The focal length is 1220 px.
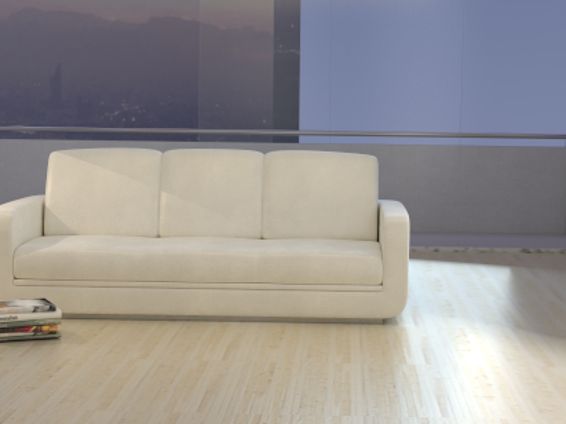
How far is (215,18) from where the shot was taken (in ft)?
30.5

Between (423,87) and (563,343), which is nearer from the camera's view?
(563,343)

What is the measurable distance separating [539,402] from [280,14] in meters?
5.23

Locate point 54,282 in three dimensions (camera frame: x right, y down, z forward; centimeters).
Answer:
(-117, 37, 630)

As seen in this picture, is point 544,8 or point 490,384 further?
point 544,8

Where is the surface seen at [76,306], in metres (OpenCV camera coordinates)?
(-1.06, 0.49, 6.31)

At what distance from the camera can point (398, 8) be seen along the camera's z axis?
30.2 feet

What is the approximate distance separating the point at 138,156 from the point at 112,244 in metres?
0.71

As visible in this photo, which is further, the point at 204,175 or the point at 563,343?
the point at 204,175

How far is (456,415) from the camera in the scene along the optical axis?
4.44 metres

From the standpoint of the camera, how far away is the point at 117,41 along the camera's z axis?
14929mm

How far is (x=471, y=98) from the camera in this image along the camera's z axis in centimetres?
924

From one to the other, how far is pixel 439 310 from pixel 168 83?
30.4 ft

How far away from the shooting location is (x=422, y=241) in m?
9.36

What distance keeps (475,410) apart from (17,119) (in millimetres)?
10582

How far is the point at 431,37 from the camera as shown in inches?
363

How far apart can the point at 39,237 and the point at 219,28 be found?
313cm

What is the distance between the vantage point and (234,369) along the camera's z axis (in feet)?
17.0

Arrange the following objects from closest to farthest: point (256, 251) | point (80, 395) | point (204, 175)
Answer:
point (80, 395)
point (256, 251)
point (204, 175)

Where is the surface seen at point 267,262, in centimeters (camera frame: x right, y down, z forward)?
(-8, 26, 623)

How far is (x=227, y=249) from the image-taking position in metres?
6.28

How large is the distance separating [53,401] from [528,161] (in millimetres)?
5504

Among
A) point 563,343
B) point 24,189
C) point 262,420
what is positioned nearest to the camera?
point 262,420
